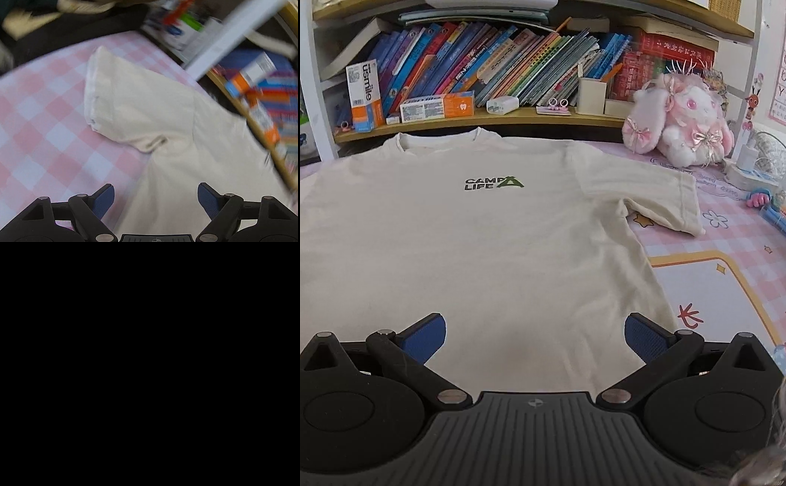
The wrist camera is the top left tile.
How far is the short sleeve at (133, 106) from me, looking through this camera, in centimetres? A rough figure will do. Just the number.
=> 26
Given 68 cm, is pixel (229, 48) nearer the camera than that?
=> Yes.
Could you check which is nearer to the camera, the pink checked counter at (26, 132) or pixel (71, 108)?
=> pink checked counter at (26, 132)
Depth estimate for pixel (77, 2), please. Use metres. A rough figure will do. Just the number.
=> 0.25
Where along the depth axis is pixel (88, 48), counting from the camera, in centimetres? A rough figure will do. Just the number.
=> 28
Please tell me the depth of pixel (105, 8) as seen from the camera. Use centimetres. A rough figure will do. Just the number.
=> 29
